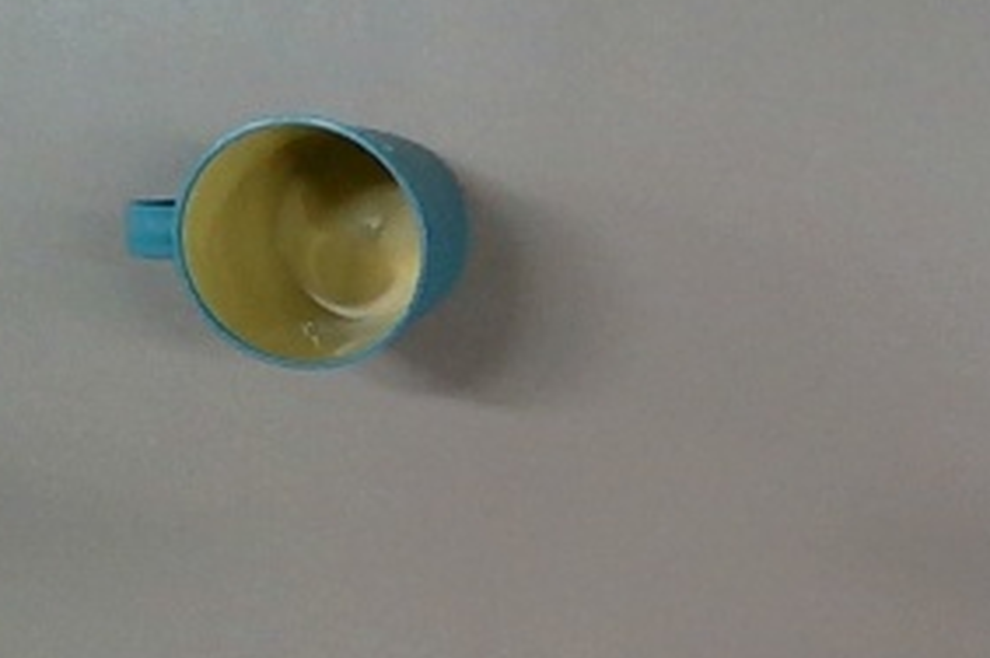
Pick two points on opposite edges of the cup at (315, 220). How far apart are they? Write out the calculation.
Physical size: about 8.8 cm
Opposite edges: (213, 323), (399, 137)
Size in the image = sqrt((399 - 213)^2 + (323 - 137)^2) = 263 px
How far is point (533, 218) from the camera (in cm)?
53.0
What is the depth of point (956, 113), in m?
0.516
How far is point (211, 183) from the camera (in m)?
0.452
